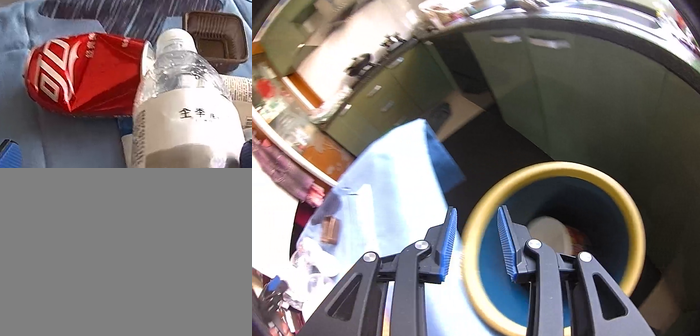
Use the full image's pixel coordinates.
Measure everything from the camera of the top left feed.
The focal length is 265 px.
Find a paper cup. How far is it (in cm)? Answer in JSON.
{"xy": [250, 95], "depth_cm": 19.8}
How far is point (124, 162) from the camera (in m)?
0.220
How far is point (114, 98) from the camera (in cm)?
21.2
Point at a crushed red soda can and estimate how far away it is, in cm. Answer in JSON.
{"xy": [85, 76], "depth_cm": 22.0}
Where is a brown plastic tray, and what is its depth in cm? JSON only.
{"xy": [216, 37], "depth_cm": 29.2}
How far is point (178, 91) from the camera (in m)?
0.142
